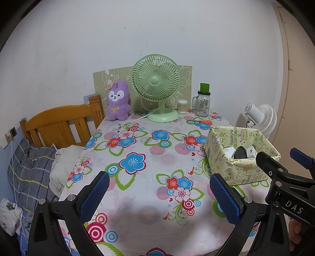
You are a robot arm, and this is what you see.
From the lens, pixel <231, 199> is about 3 inches away.
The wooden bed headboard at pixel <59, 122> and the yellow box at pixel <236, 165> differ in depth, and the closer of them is the yellow box.
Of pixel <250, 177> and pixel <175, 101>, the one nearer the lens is pixel <250, 177>.
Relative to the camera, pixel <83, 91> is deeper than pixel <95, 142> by 6 inches.
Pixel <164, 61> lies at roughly 17 inches from the camera.
